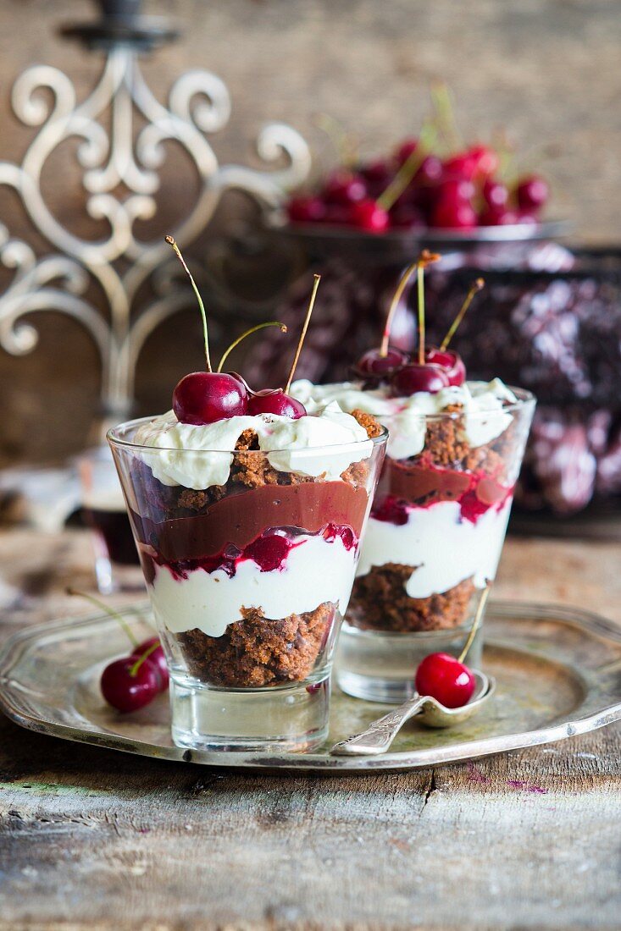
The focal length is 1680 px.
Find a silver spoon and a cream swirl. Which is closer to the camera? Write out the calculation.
Silver spoon: at (422, 707), depth ≈ 54.2 cm
Cream swirl: at (274, 437), depth ≈ 49.1 cm
Compare the depths: 49.1 < 54.2
Answer: cream swirl
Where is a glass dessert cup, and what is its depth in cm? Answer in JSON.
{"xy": [248, 580], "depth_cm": 49.9}
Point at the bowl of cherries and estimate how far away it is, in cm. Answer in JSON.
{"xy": [426, 195], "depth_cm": 86.0}
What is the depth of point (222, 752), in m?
0.511
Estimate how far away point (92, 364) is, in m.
1.045
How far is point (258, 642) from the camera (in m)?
0.508
